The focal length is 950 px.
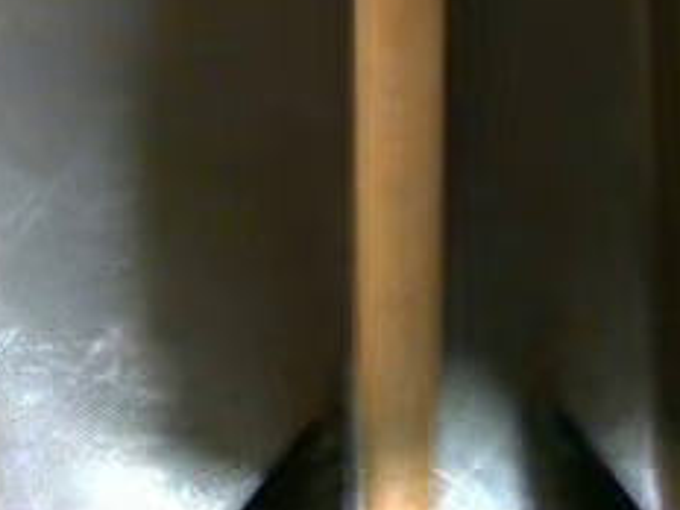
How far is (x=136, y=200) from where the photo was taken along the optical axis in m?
0.09

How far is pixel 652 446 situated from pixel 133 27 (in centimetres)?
6.5

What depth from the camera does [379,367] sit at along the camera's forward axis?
0.09 metres

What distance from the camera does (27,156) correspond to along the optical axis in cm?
9.2

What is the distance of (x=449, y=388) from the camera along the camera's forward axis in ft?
0.32

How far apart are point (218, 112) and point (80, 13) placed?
1.5 cm

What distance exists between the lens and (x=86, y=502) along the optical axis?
0.10 m

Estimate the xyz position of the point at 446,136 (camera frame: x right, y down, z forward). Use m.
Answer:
(0.010, -0.011, 0.087)

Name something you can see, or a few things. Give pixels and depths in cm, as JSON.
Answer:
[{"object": "chopstick", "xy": [400, 65], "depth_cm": 7.9}]

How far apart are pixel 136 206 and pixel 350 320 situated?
23 millimetres

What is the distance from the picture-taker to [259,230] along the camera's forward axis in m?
0.09

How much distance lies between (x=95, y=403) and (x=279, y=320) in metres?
0.02

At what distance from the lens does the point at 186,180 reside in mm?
91

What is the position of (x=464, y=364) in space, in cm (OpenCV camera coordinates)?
(1.2, 1.1, 9.5)

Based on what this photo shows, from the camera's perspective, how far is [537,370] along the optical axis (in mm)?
95
